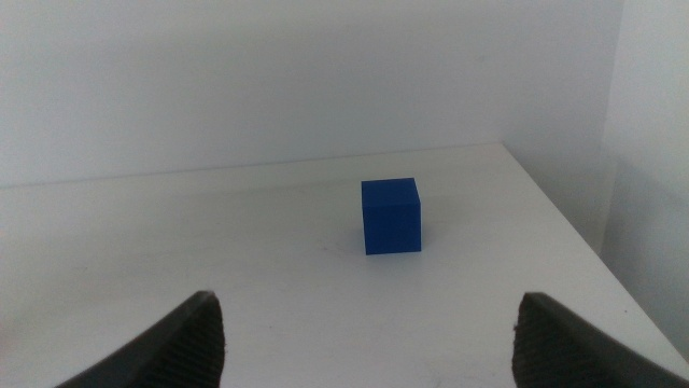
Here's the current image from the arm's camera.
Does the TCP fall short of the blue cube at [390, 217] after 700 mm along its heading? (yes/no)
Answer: No
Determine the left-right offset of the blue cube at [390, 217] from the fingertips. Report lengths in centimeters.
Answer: Probably 3.3 cm right.
